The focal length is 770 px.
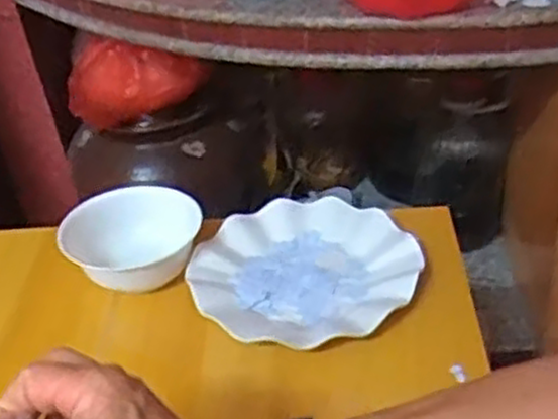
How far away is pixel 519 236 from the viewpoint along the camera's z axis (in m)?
1.361

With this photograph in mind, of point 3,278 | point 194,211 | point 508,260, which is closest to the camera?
point 194,211

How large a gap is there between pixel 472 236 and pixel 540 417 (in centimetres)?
104.3

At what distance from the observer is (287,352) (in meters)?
0.570

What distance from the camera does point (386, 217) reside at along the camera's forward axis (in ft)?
2.248

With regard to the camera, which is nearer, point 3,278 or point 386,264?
point 386,264

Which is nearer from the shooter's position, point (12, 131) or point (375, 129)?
point (12, 131)

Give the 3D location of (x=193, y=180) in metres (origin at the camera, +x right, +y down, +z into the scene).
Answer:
(-0.142, -0.048, 1.327)

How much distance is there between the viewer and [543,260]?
1.364 metres

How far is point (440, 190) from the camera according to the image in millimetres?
1339

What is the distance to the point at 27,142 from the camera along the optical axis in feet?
4.757

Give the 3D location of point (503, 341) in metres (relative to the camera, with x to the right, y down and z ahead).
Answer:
(0.354, 0.209, 1.182)

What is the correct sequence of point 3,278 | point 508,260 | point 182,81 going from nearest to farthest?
point 3,278 → point 182,81 → point 508,260

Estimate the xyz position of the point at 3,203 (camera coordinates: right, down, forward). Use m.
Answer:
(-0.518, -0.009, 1.529)

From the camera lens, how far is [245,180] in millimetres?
1350

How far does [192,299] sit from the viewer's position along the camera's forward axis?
0.623 m

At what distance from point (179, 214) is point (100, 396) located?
0.339 metres

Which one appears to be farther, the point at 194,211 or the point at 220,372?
the point at 194,211

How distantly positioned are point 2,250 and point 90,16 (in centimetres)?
43.9

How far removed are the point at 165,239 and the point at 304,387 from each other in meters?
0.177

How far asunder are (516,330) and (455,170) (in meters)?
0.291

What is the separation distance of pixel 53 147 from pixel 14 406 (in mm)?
1125

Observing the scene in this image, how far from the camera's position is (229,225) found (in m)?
0.694
